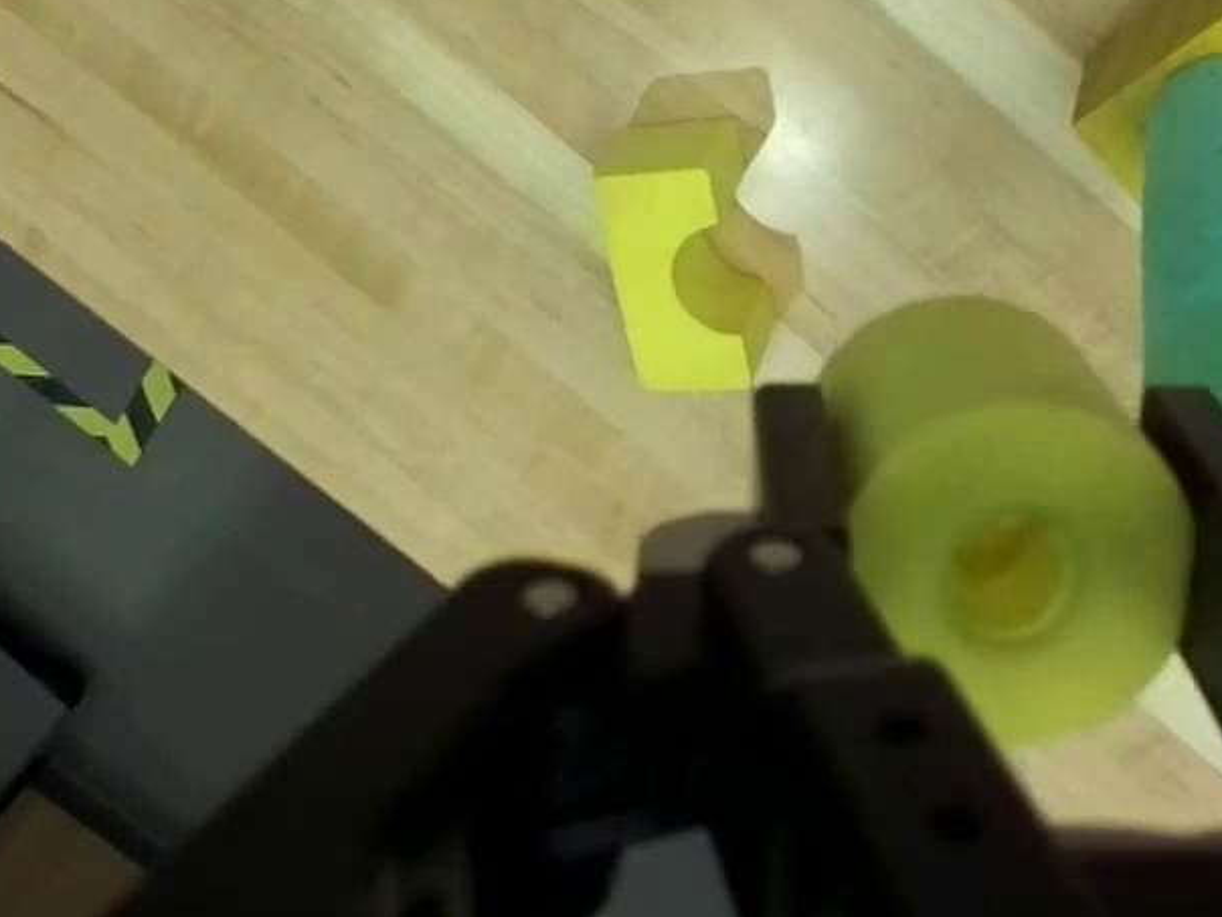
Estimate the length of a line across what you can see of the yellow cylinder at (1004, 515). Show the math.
Physical size ≈ 4.9 cm
Edge pixels: (866, 326), (1134, 694)
Size in pixels = √((1134 - 866)² + (694 - 326)²) = 455 px
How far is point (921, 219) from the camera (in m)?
0.460
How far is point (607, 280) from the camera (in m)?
0.503
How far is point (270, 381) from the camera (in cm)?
57.0
